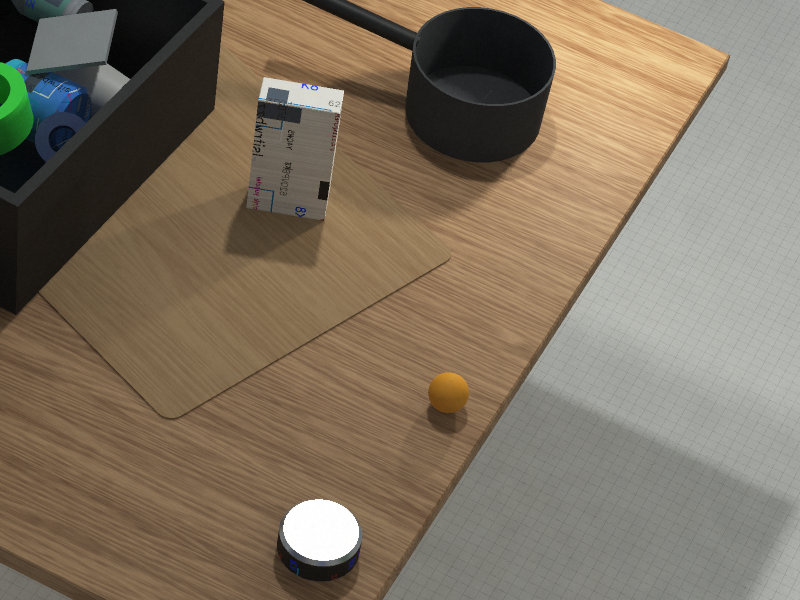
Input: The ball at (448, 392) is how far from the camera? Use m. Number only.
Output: 2.77
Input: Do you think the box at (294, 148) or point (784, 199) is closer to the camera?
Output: box at (294, 148)
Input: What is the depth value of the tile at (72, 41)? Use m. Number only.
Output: 2.93
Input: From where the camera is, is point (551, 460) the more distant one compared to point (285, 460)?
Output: Yes
